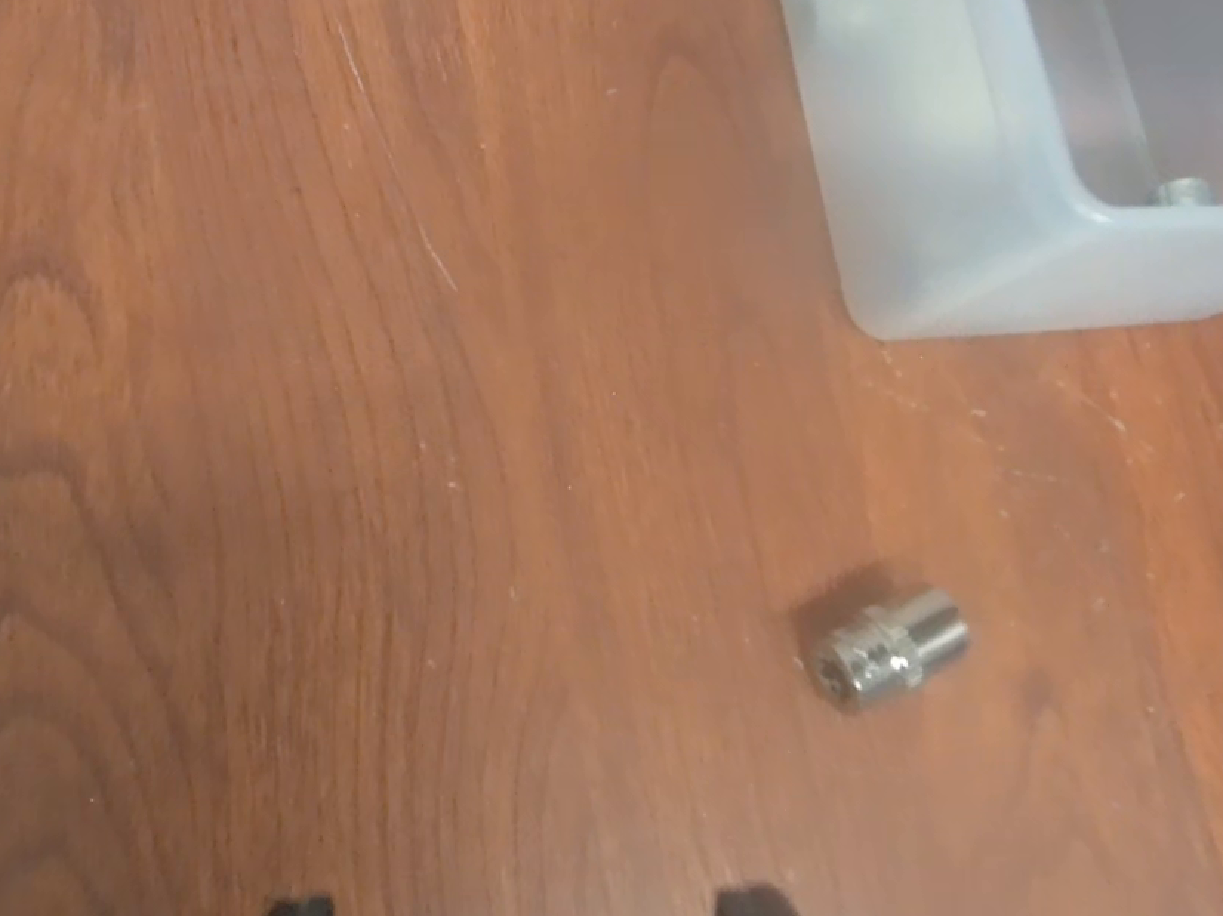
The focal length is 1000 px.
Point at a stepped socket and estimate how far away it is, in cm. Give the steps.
Position in the image: (881, 659)
Edges: (813, 675), (965, 622)
Size in pixels = √((965 − 813)² + (675 − 622)²) = 161 px
True size ≈ 2.9 cm
Depth = focal length × true size / size in pixels = 1000 × 2.9 / 161 = 18.0 cm
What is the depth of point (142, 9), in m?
0.197
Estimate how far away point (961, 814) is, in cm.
19.0
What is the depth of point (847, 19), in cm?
20.1
